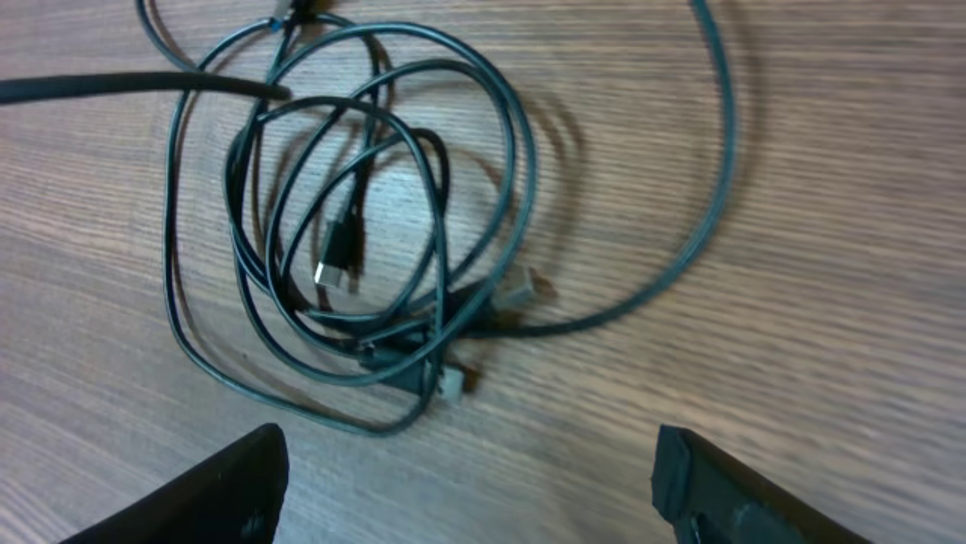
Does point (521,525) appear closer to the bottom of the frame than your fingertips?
Yep.

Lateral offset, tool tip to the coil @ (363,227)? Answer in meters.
left by 0.042

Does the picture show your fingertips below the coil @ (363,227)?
Yep.

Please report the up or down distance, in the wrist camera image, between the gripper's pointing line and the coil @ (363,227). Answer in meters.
up by 0.012

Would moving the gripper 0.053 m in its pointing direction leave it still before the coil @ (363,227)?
Yep.

